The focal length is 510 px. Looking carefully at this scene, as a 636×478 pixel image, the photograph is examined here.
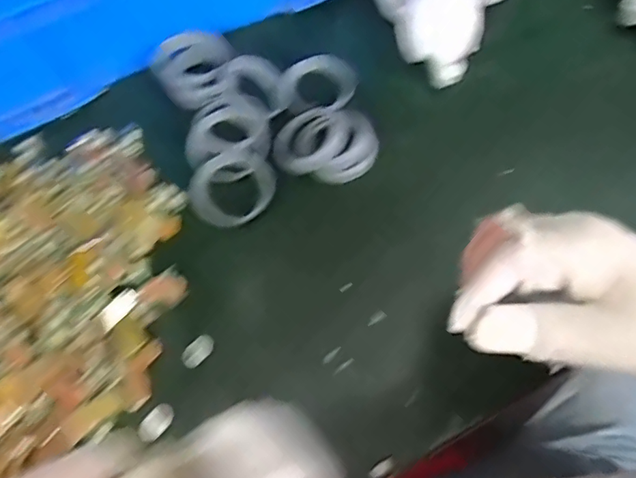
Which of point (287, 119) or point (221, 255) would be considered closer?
point (221, 255)

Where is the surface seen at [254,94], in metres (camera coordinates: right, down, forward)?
(-0.057, -0.131, 0.463)

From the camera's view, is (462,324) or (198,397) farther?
(198,397)

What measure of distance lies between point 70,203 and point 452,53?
0.342m

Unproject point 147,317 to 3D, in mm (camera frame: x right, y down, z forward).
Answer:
(-128, 59, 384)

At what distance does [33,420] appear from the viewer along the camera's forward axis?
355mm

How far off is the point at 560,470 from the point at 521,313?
0.926 feet

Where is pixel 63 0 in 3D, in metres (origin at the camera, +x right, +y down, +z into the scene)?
(-0.208, -0.195, 0.418)

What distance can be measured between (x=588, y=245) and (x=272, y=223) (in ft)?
0.770

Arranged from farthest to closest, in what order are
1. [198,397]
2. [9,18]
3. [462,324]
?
[9,18], [198,397], [462,324]

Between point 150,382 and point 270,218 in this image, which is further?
point 270,218

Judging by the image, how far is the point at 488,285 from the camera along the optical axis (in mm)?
260

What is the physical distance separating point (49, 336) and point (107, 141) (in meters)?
0.182

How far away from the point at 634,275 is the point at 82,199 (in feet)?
1.268

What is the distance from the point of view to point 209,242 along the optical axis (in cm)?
39.8

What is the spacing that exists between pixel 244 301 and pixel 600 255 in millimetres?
237

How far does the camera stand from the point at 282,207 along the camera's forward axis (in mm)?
416

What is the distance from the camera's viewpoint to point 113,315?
1.251ft

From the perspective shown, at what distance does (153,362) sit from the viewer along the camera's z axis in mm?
373

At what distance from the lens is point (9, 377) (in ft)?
1.186

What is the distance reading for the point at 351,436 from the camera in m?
0.355

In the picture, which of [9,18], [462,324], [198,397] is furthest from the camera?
[9,18]

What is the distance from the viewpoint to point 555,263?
0.810ft
